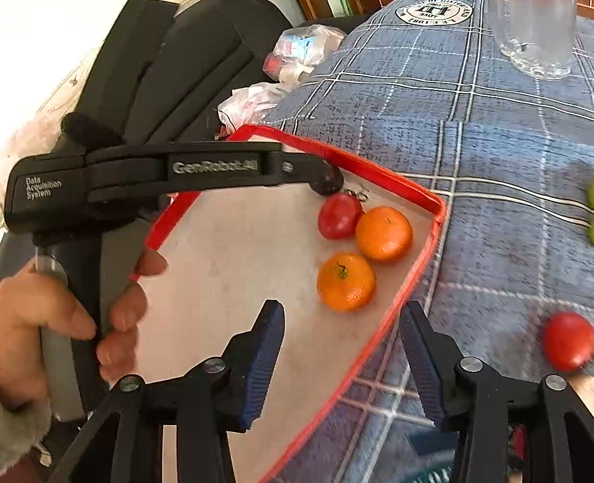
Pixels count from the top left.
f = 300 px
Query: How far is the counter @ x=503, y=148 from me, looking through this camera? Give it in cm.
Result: Approximately 18.4 centimetres.
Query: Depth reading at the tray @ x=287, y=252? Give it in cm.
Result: Approximately 22.1 centimetres.
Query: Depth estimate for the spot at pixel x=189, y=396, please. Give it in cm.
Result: Approximately 6.7 centimetres.
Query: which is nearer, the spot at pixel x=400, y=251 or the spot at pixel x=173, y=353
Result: The spot at pixel x=400, y=251.
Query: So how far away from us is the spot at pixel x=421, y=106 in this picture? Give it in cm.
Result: Approximately 25.1 centimetres.
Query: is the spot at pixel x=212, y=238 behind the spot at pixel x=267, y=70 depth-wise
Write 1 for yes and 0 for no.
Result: 0
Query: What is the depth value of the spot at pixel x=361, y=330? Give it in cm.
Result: Approximately 17.6 centimetres.
